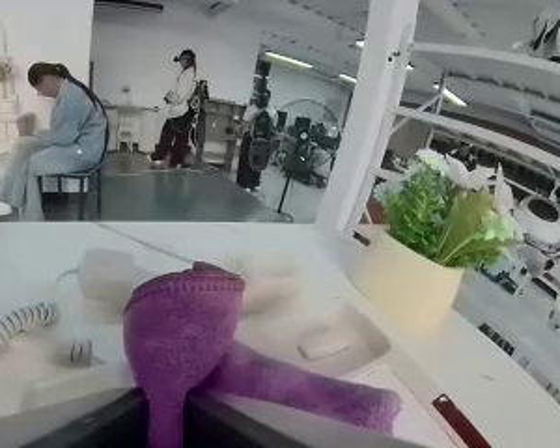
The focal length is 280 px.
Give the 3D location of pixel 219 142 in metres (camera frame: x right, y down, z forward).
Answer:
(-1.029, -1.481, 4.973)

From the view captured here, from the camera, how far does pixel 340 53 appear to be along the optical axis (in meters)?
5.00

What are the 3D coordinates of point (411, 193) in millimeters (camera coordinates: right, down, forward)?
(154, -36, 343)

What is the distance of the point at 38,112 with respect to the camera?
4.809ft

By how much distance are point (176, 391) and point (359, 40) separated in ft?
18.63

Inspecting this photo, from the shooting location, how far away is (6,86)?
4.059 feet

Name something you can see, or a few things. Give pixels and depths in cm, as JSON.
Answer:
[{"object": "cloth", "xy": [185, 355], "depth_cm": 9.4}]

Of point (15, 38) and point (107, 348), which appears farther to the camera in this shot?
point (15, 38)

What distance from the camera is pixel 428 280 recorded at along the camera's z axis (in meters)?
0.32

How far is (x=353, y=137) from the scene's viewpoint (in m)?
2.08

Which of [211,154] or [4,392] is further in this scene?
[211,154]

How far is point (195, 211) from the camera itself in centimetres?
269.4

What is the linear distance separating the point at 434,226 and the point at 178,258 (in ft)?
0.96

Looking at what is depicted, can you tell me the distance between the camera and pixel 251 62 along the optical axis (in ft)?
15.19

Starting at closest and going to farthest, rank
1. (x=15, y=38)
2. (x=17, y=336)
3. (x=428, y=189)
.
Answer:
(x=17, y=336)
(x=428, y=189)
(x=15, y=38)

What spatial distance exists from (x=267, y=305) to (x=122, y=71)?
15.178 ft

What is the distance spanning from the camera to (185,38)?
388.5 centimetres

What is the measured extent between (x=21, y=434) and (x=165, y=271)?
0.823 feet
